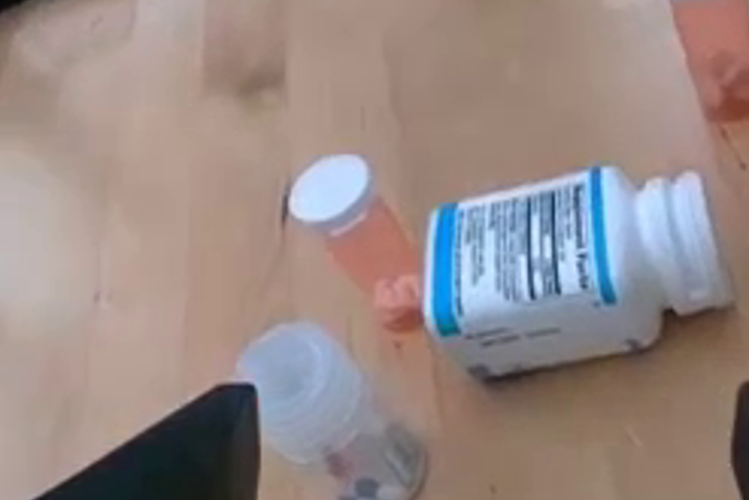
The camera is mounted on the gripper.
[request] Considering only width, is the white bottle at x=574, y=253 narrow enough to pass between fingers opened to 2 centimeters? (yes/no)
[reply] No.
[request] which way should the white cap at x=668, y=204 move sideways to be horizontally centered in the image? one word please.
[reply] Left.
